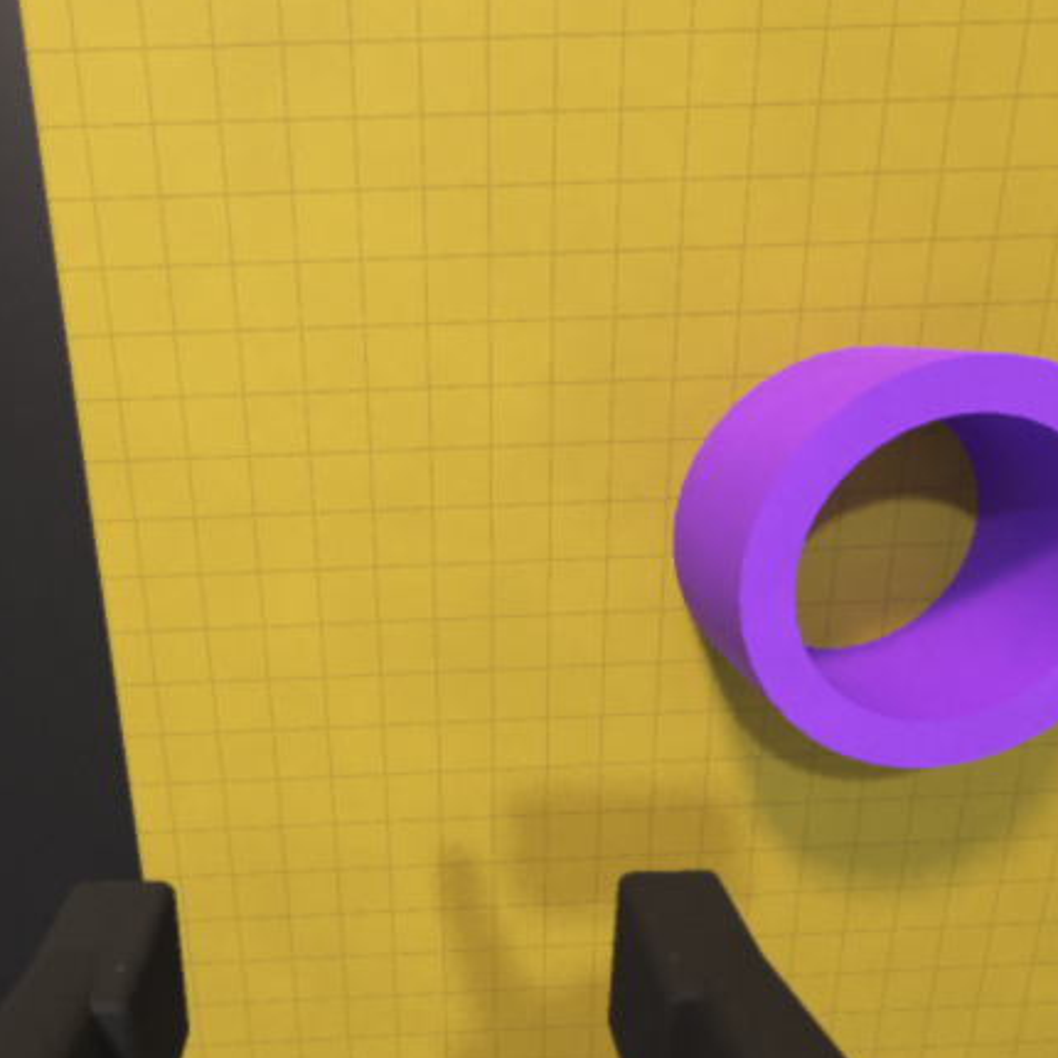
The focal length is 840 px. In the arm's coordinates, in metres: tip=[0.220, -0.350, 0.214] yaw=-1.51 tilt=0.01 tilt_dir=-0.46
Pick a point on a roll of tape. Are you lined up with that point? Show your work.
Roll of tape: at (1017, 576)
Where the gripper would land: (389, 535)
Error right in the picture ≈ 0.169 m
Error up in the picture ≈ -0.009 m
Picture right, in the arm's axes = (cos(yaw), sin(yaw)) = (cos(-1.51), sin(-1.51)) = (0.061, -0.998)
Picture up, in the arm's axes = (-sin(yaw), cos(yaw)) = (0.998, 0.061)
Move = error right × picture right + error up × picture up = 0.169 × (0.061, -0.998) + (-0.009) × (0.998, 0.061) = (0.001, -0.169) m
Target = tip + move = (0.220, -0.350) + (0.001, -0.169) = (0.221, -0.519) m
Length of the move = √(0.001² + (-0.169)²) = 0.169 m
Lined up (within 0.02 m)? 0.169 ≥ 0.02, so no
